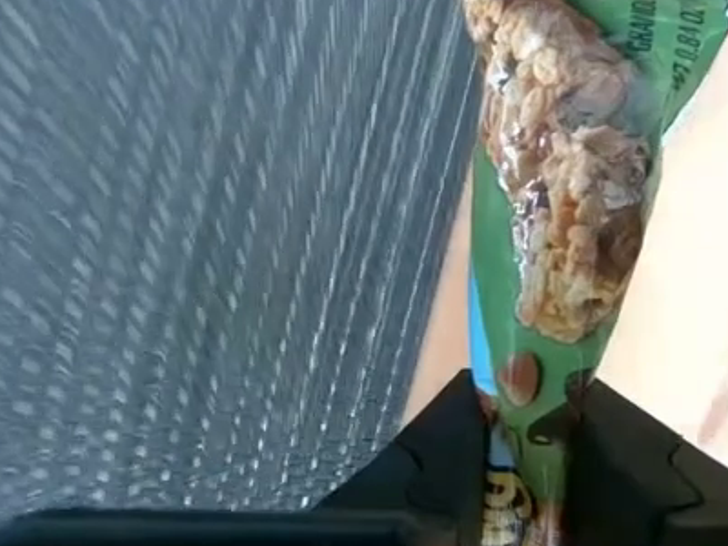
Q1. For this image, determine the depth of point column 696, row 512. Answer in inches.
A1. 2.0 inches

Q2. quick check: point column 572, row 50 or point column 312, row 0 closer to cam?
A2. Point column 572, row 50

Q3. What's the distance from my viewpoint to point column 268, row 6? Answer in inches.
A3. 5.7 inches

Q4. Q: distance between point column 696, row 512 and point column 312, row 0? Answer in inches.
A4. 5.3 inches

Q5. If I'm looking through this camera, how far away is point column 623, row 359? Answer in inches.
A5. 6.1 inches

